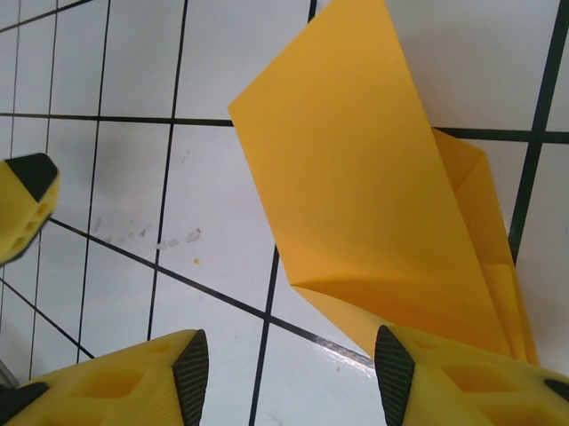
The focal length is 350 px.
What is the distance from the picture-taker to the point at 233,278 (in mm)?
200

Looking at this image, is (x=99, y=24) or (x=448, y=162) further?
(x=99, y=24)

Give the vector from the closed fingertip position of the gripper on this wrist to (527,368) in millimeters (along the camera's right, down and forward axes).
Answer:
(45, -5, -26)

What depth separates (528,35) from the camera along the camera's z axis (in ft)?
0.390

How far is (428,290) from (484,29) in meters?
0.097

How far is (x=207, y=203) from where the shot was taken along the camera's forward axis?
21.2cm

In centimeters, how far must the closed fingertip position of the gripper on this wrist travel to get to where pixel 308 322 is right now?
8.0

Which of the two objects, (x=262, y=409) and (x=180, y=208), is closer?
(x=262, y=409)

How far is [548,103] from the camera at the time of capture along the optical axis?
0.116 metres

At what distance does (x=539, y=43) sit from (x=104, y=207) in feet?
0.955

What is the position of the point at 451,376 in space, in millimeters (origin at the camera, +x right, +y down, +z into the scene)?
(33, 32, 70)

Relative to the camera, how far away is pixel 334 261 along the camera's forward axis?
0.152m

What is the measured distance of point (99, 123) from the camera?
0.289m

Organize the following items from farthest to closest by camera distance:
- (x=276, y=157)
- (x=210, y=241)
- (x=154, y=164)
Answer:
1. (x=154, y=164)
2. (x=210, y=241)
3. (x=276, y=157)

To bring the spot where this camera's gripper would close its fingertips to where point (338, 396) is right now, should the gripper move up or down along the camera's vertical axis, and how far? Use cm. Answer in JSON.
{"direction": "down", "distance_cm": 4.9}

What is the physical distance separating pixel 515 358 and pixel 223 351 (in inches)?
5.79

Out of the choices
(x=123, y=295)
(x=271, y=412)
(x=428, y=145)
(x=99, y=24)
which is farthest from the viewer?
(x=99, y=24)

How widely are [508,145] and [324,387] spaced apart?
12.9cm

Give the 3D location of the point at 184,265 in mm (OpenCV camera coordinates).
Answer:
(-64, 32, 226)

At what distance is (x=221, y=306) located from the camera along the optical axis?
20.6 centimetres

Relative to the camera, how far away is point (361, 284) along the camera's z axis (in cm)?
14.5

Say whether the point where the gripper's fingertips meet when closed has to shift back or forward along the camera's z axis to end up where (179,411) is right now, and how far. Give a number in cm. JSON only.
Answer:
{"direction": "back", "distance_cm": 2.1}

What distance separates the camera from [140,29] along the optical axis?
25.3 cm

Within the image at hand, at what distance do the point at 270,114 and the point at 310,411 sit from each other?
142 millimetres

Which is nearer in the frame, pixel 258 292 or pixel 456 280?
pixel 456 280

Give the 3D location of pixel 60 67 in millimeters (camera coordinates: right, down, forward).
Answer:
(-215, -143, 333)

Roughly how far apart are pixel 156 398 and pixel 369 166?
3.93 inches
